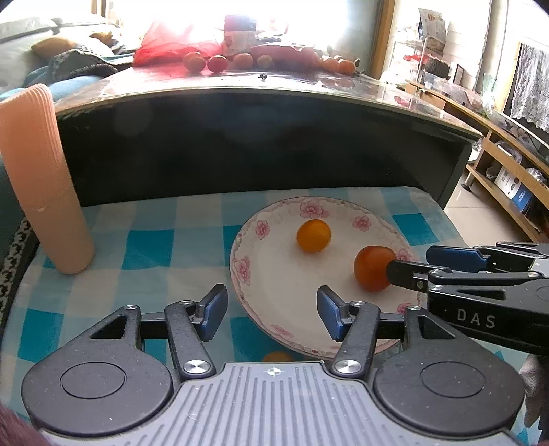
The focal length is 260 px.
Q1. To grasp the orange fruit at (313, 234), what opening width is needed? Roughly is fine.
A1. Around 34mm across.

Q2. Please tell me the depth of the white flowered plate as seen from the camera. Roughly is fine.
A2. It's 236mm away.

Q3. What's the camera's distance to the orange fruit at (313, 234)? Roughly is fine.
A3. Estimated at 245mm.

